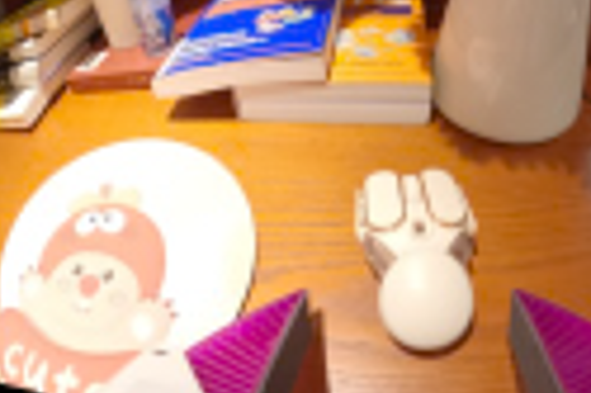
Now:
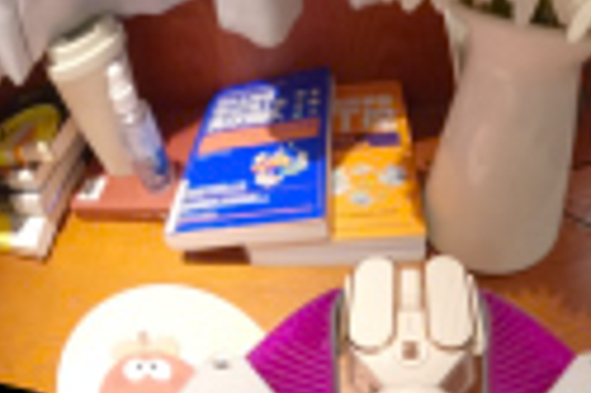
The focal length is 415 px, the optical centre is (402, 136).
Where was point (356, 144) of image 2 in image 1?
[367, 12]
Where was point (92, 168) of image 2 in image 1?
[97, 45]
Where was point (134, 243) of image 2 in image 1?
[123, 107]
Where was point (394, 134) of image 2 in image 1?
[407, 7]
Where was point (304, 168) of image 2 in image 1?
[309, 17]
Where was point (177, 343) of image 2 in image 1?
[139, 194]
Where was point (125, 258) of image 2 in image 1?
[111, 119]
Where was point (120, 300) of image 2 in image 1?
[95, 156]
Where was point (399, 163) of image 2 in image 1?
[409, 28]
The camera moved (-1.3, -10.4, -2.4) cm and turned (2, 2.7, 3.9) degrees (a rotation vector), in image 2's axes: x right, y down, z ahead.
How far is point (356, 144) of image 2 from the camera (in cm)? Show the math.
In image 1: (367, 12)
Lens distortion: small
Corrected for the turn = (367, 12) rotated by (-2, -2.7, -3.9) degrees = (340, 30)
Shift in y = 30 - 144 = -114 px
Pixels from centre = 30 - 136 = -106 px
Depth = (focal length * move down - pixels from centre * move ahead) / shift = (415 * (-10.4) - (-106) * (-2.4)) / (-114) = (-4316 - 254.4) / (-114) = -4570.4 / (-114) = 40.1 cm
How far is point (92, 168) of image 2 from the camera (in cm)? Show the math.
In image 1: (97, 45)
Lens distortion: too large to triangulate
Estimated depth ≈ 37.8 cm
